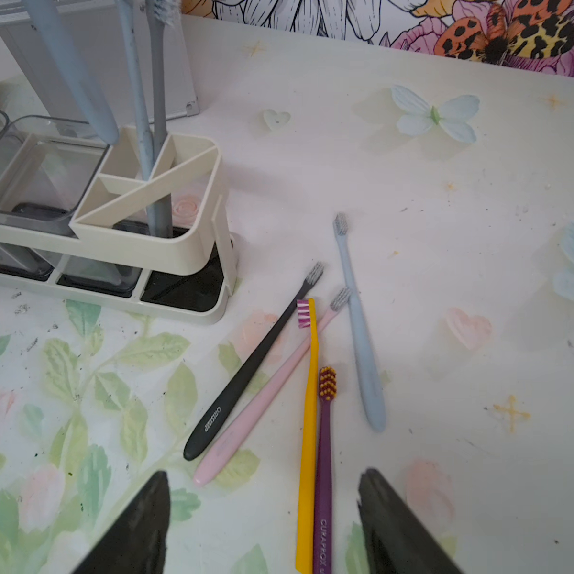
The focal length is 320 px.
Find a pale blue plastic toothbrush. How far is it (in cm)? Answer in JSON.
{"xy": [369, 383], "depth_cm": 25.0}
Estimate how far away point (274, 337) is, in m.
0.270
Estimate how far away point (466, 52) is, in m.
0.442
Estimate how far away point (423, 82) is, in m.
0.412
